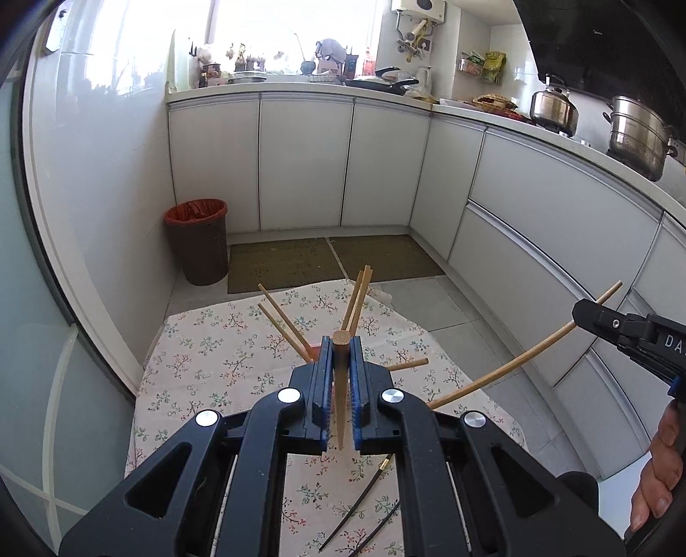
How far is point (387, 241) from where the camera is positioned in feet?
4.756

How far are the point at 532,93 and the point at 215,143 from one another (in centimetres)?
168.1

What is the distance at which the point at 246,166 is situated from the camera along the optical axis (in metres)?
1.022

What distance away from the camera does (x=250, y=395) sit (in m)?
0.404

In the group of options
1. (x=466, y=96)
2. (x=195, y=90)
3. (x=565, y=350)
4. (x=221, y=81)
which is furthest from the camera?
(x=466, y=96)

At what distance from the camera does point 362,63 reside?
1277 mm

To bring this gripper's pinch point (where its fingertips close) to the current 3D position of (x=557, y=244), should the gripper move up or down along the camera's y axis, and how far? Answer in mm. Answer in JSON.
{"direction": "up", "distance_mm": 145}

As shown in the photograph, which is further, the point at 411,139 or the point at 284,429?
the point at 411,139

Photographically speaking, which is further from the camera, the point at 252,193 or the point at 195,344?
the point at 252,193

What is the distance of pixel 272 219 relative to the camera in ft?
4.011

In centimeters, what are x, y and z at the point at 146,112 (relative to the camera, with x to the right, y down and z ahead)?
(-66.5, -56.8, 56.6)

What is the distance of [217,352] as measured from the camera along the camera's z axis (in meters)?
0.463

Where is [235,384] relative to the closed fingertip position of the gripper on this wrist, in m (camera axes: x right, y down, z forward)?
(-0.191, 0.150, 0.288)

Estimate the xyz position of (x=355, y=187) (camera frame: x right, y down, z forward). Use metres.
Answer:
(0.060, -0.454, 1.235)

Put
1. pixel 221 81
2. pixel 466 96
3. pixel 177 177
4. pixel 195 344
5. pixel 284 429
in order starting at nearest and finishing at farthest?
pixel 284 429 < pixel 195 344 < pixel 177 177 < pixel 221 81 < pixel 466 96

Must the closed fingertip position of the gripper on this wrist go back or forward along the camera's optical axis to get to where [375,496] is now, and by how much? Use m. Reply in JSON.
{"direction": "forward", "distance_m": 0.156}

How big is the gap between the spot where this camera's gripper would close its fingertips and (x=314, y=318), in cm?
44.1

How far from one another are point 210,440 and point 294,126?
1.163 m

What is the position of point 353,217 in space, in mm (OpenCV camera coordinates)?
(53, -327, 1342)

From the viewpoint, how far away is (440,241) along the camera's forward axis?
3.977 ft

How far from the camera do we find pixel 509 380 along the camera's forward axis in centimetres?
76.0

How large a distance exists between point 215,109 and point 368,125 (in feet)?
2.234

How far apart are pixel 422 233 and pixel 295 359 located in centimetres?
108.4

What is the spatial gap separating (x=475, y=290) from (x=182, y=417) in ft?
3.534

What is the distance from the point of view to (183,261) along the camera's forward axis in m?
0.934

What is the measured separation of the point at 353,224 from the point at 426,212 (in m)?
0.390
